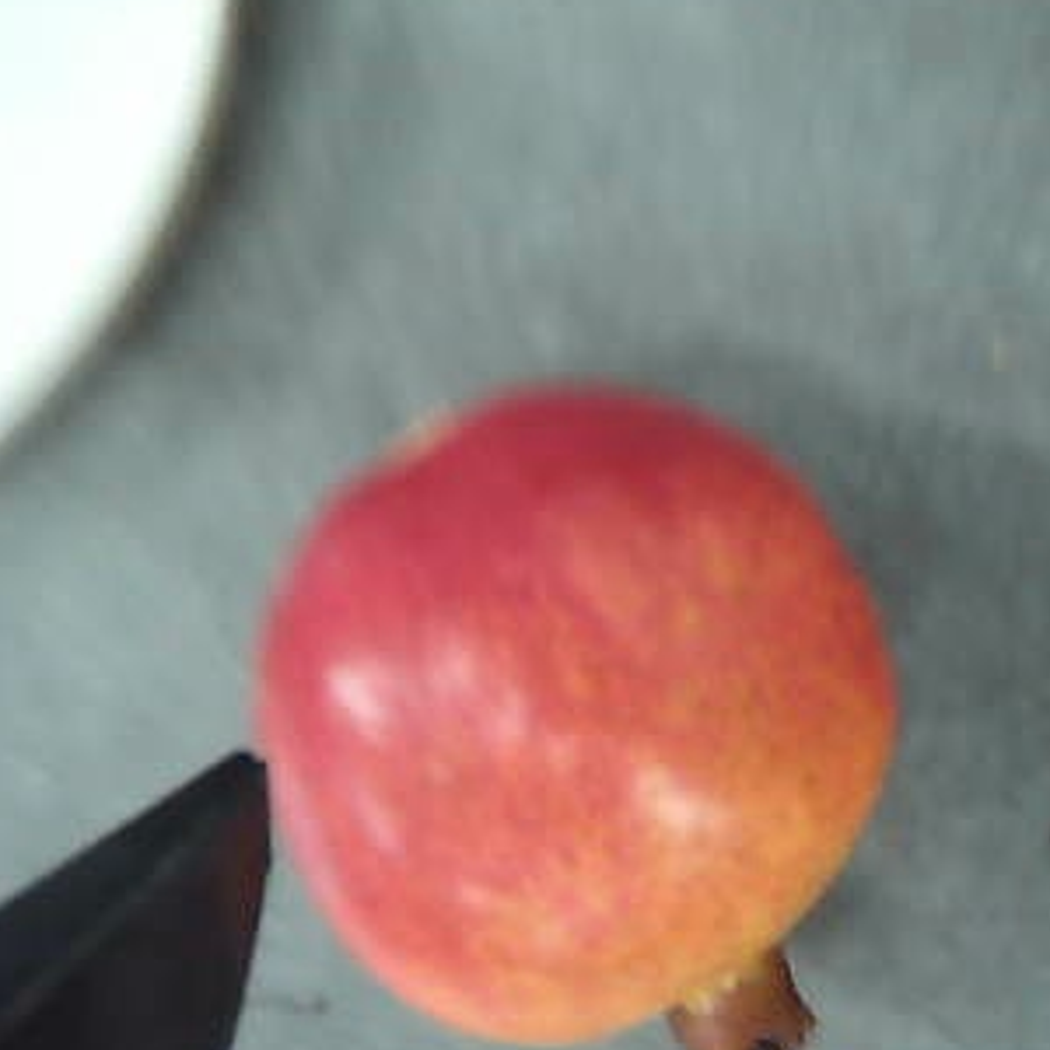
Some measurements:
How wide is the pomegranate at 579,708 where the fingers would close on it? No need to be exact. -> approx. 7 cm
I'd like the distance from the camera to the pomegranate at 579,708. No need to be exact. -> approx. 16 cm
